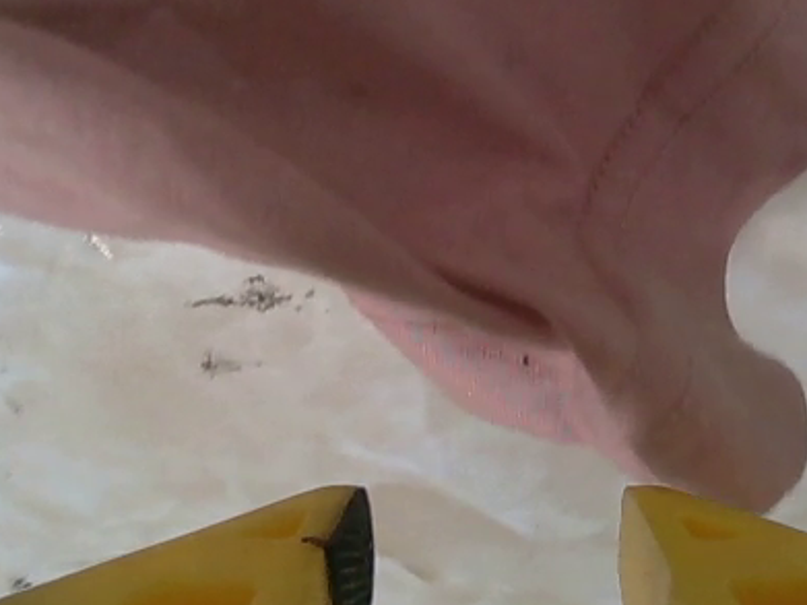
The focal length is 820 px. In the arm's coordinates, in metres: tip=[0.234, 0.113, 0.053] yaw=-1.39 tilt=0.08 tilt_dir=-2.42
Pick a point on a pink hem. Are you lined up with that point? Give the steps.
Pink hem: at (671, 104)
Spot straight below the gripper: (480, 290)
Gap right in the picture ≈ 0.028 m
Gap up in the picture ≈ 0.035 m
Picture right, in the arm's axes = (cos(yaw), sin(yaw)) = (cos(-1.39), sin(-1.39)) = (0.180, -0.984)
Picture up, in the arm's axes = (-sin(yaw), cos(yaw)) = (0.984, 0.180)
Move = gap right * picture right + gap up * picture up = 0.028 * (0.180, -0.984) + 0.035 * (0.984, 0.180) = (0.039, -0.021) m
Target = tip + move = (0.234, 0.113) + (0.039, -0.021) = (0.273, 0.092) m
Length of the move = sqrt(0.039^2 + (-0.021)^2) = 0.044 m
Lined up (within 0.02 m)? 0.044 >= 0.02, so no
